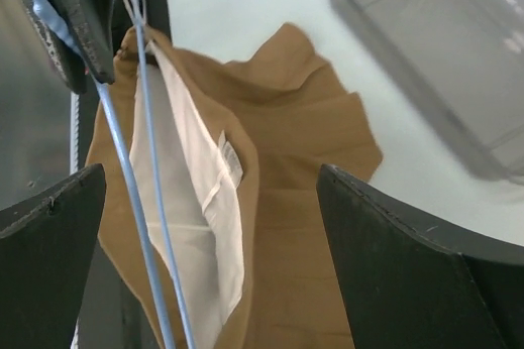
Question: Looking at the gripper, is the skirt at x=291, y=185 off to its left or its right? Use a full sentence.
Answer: Aligning the TCP with the skirt at x=291, y=185 requires a shift to the right.

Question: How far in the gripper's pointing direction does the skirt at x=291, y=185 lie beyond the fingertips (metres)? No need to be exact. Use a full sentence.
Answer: Projected onto the approach axis, the distance from the fingertips to the skirt at x=291, y=185 comes to 0.19 metres.

